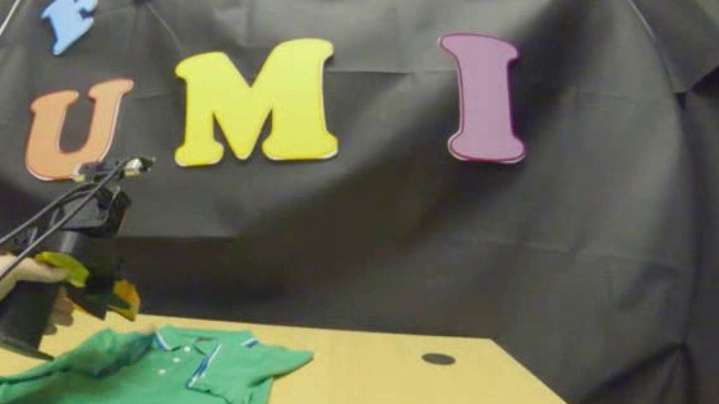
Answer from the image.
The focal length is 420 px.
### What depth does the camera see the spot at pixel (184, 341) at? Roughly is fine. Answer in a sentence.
I'd say 537 mm.

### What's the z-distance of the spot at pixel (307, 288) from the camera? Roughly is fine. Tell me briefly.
Maybe 779 mm.

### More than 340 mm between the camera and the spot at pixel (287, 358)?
Yes

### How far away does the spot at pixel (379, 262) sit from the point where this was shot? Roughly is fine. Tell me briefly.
Approximately 775 mm.

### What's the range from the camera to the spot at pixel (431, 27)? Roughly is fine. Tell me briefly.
About 790 mm.

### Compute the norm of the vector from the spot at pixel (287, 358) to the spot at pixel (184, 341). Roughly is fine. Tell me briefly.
Estimated: 169 mm.

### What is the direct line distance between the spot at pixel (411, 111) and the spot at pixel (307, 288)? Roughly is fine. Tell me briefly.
440 mm or so.

